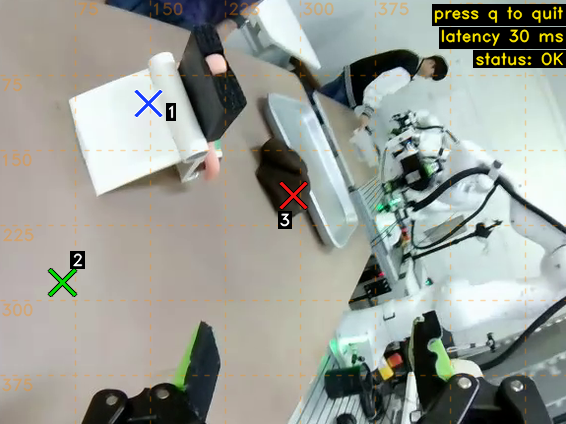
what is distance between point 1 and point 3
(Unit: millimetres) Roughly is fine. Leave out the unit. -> 305
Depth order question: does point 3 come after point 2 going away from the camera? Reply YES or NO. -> YES
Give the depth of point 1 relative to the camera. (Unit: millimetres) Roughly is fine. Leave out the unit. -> 317
